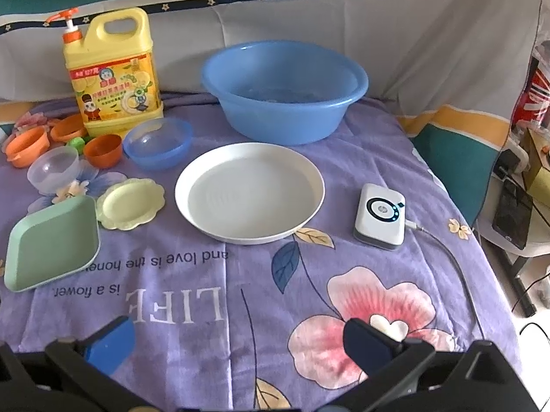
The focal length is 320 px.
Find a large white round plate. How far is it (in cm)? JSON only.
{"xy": [250, 192], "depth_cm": 41.4}
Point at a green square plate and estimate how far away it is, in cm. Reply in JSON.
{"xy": [52, 243], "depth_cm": 37.5}
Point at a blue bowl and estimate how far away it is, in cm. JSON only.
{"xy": [157, 143], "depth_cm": 48.2}
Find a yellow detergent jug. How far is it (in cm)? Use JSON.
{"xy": [113, 73], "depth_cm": 43.5}
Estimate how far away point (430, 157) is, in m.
0.546
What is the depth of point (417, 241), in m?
0.350
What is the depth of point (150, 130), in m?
0.475
